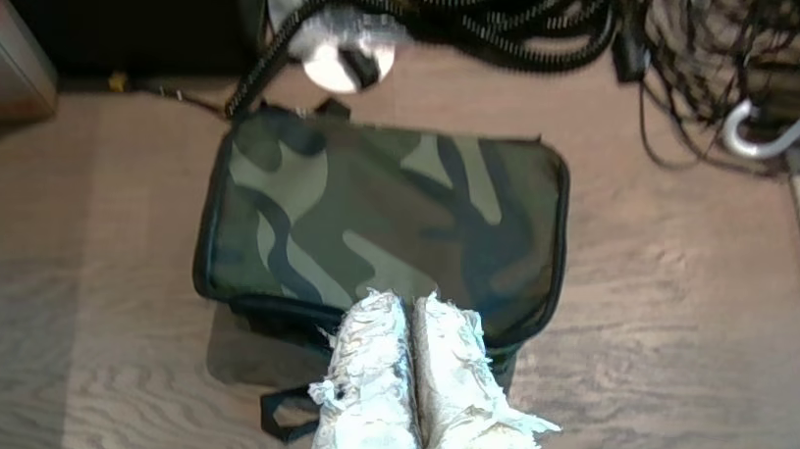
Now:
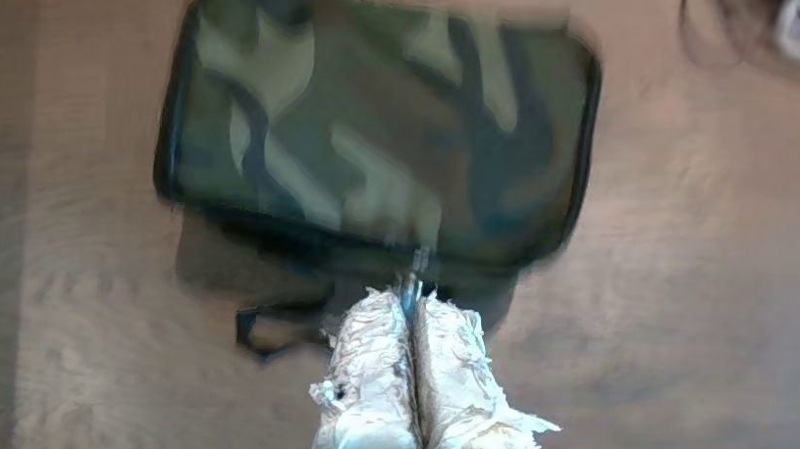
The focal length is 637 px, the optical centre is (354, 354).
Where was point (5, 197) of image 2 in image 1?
[58, 301]
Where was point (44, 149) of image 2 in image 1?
[94, 260]
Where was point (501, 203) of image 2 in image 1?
[491, 283]
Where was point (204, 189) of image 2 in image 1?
[235, 281]
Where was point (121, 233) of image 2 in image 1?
[159, 329]
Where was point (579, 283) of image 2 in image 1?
[573, 358]
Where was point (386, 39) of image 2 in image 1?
[386, 155]
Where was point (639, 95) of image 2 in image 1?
[612, 194]
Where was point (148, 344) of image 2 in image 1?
[182, 427]
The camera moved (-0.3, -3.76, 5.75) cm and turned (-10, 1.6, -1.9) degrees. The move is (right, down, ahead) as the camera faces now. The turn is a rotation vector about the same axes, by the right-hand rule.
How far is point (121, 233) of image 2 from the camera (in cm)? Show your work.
Same point in image 1: (159, 329)
Lens distortion: small
Corrected for the turn = (159, 329) rotated by (10, -1.6, 1.9) degrees = (137, 208)
Parallax in y = 208 - 233 = -25 px
Pixels from centre = 208 - 354 = -146 px
Depth = (focal length * move down - pixels from centre * move ahead) / parallax = (637 * (-3.76) - (-146) * 5.75) / (-25) = (-2395.12 - (-839.5)) / (-25) = -1555.62 / (-25) = 62.2 cm
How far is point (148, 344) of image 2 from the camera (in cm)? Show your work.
Same point in image 1: (182, 427)
Lens distortion: small
Corrected for the turn = (182, 427) rotated by (10, -1.6, 1.9) degrees = (163, 310)
Parallax in y = 310 - 344 = -34 px
Pixels from centre = 310 - 354 = -44 px
Depth = (focal length * move down - pixels from centre * move ahead) / parallax = (637 * (-3.76) - (-44) * 5.75) / (-34) = (-2395.12 - (-253)) / (-34) = -2142.12 / (-34) = 63.0 cm
